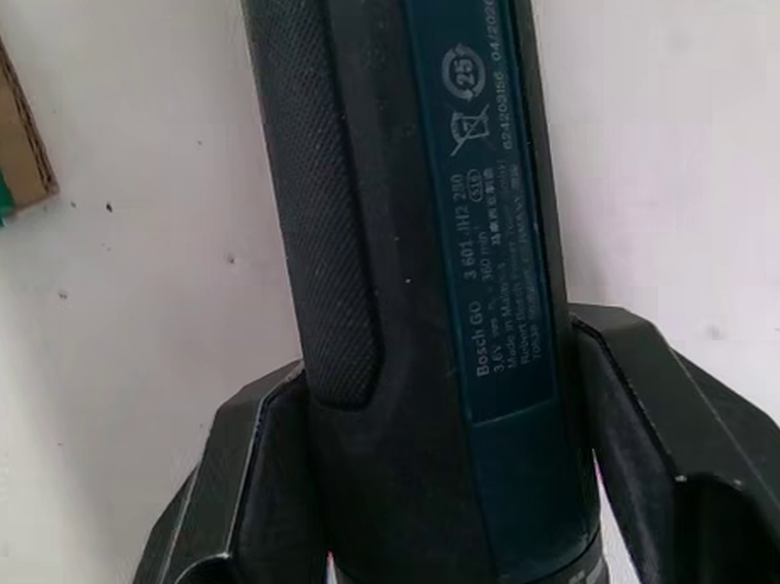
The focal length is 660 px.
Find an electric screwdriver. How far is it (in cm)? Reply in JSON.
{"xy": [390, 21], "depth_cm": 6.9}
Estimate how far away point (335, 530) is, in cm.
8.5
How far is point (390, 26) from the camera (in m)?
0.069
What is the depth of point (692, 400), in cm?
6.7
